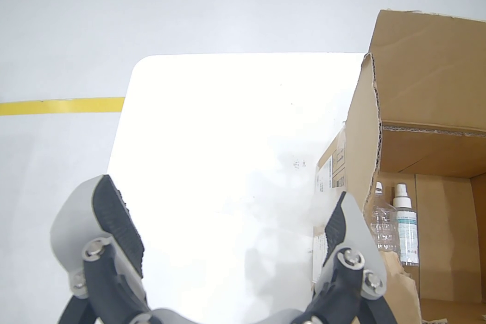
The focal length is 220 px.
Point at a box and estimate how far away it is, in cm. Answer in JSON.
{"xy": [441, 113], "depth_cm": 26.0}
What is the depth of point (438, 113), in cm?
26.0
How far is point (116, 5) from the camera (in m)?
1.50
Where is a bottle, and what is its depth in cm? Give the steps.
Pixel: (406, 213)
Opposite edges: (401, 183), (411, 265)
Size in the image = √((411 − 401)² + (265 − 183)²) = 83 px
Real size ≈ 14.0 cm
Distance = focal length × real size / size in the image = 220 × 14.0 / 83 = 37.1 cm
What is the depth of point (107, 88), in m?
1.31
